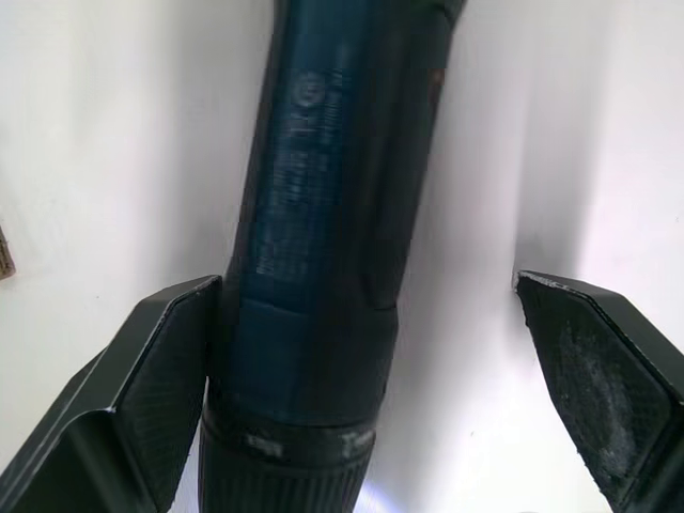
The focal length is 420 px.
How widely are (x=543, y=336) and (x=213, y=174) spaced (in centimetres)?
8.4

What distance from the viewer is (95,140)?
10.5 cm

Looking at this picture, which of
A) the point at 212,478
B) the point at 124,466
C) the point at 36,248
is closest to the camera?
the point at 124,466

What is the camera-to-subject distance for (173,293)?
78 mm

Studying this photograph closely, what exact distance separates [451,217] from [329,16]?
0.052 metres

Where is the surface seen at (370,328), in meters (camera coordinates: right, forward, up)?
(0.005, 0.077, -0.014)

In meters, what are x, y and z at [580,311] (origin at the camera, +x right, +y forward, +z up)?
(0.042, 0.072, -0.010)

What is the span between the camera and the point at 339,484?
0.262ft

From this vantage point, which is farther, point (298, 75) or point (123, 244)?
point (123, 244)

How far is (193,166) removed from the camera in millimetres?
103

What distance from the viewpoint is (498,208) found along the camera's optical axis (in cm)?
9.9

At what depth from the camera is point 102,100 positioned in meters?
0.104

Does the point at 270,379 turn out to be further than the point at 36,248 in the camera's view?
No

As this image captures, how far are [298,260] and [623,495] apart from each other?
6.4 cm

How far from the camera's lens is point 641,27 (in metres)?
0.090

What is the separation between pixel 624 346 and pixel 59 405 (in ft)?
0.270

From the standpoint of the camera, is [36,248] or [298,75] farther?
[36,248]

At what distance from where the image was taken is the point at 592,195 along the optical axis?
0.316ft

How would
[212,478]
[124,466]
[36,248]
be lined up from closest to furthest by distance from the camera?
[124,466], [212,478], [36,248]

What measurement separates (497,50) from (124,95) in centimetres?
8.9

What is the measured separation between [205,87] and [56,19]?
0.043 m

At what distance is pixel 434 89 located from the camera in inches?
3.00

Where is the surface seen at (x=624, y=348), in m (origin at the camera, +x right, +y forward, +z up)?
(0.043, 0.062, -0.014)
